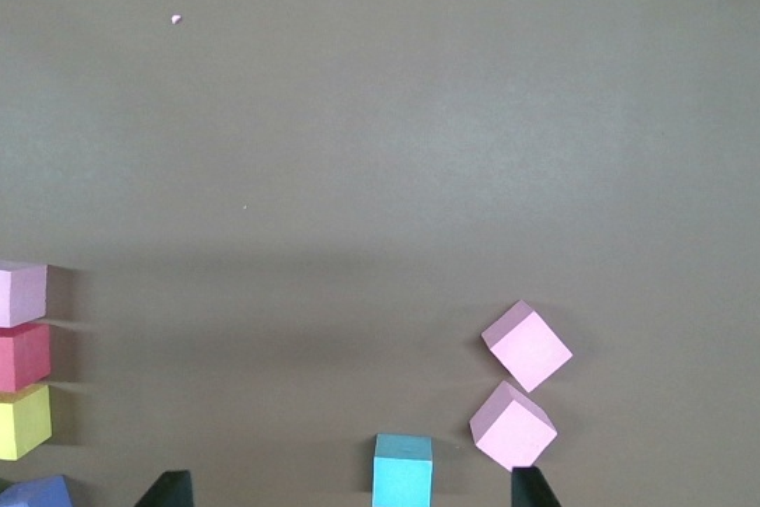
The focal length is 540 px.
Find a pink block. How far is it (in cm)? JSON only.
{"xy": [518, 338], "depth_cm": 53.8}
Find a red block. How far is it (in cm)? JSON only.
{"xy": [2, 360], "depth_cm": 55.4}
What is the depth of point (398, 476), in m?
0.567
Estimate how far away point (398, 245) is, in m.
0.585
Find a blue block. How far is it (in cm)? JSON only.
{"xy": [403, 457], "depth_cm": 56.9}
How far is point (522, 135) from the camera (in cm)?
56.5
